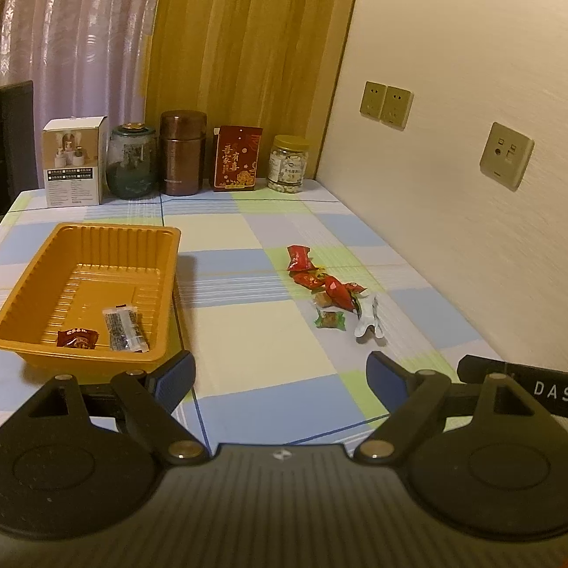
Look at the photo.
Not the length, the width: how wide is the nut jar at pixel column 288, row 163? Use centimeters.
9.8
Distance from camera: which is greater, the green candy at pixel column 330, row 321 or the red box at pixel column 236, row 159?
red box
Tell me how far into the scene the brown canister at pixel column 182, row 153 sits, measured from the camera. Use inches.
26.7
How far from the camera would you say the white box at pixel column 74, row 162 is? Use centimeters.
55.6
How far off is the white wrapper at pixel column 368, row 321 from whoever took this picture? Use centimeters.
44.0
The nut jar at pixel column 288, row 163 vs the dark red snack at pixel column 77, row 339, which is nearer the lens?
dark red snack
